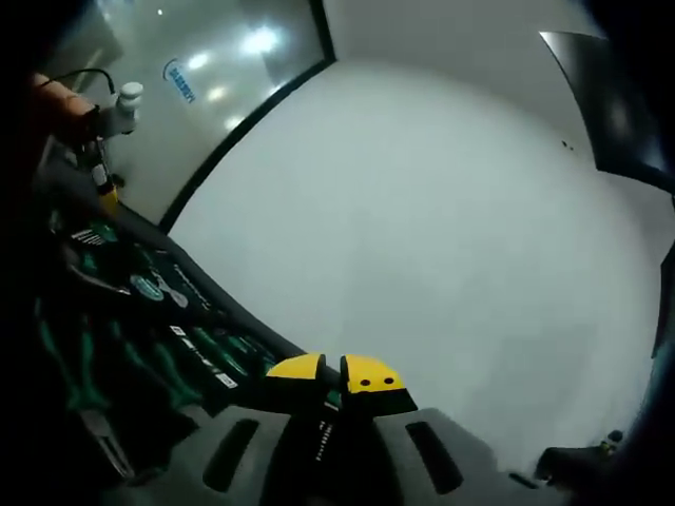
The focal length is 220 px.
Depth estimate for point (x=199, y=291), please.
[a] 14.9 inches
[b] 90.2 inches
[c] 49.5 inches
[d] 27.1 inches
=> a
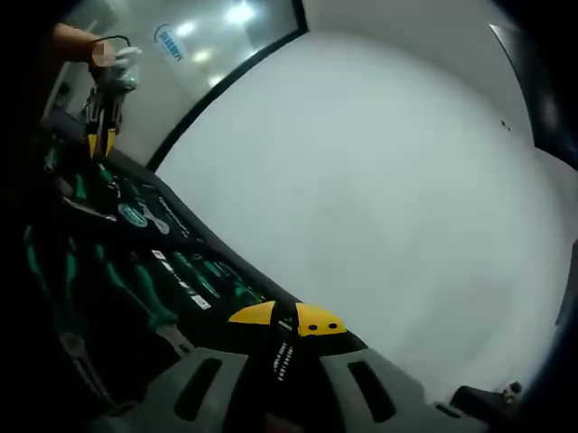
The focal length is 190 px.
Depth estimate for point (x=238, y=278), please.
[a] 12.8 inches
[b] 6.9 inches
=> a
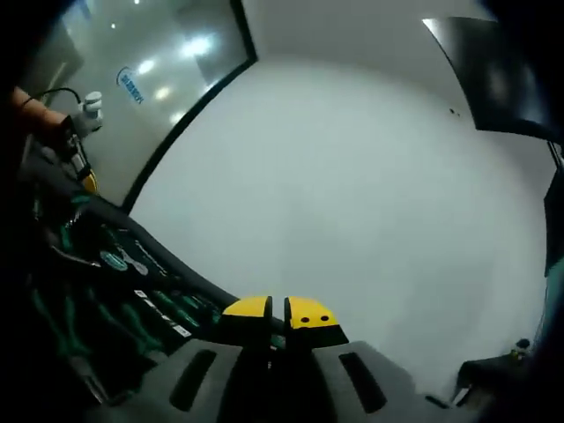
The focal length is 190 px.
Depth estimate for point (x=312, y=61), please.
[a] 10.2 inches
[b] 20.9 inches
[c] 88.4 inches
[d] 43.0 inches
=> d
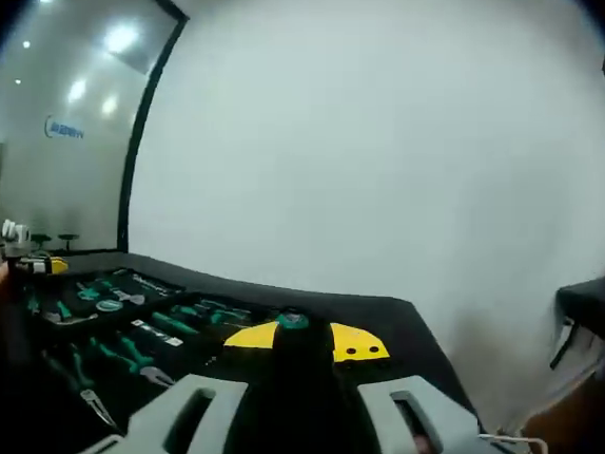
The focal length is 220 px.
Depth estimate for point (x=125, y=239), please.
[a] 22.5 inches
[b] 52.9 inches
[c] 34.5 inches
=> c
